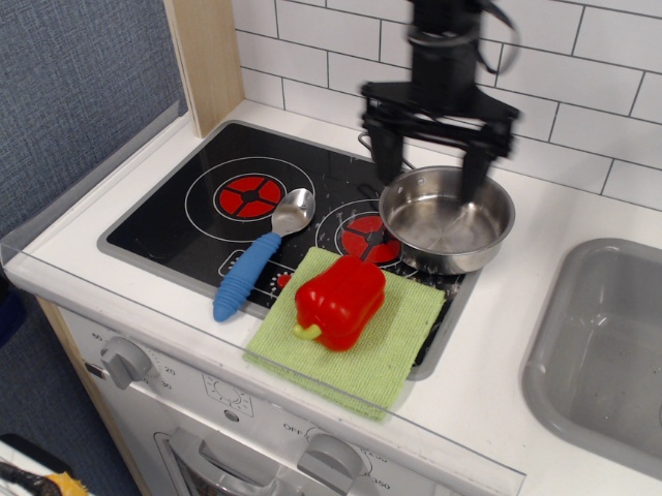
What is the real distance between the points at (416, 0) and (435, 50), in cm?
2.8
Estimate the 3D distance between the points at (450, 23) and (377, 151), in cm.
10.3
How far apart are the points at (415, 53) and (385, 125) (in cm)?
5.4
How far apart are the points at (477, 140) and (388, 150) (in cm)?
6.2
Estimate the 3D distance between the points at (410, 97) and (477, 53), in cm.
5.1
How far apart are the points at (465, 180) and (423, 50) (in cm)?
9.0
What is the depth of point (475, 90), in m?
0.392
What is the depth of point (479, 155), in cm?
38.1
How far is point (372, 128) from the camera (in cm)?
40.7
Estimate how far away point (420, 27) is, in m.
0.350
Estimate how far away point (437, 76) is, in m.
0.364
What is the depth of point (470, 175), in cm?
39.4
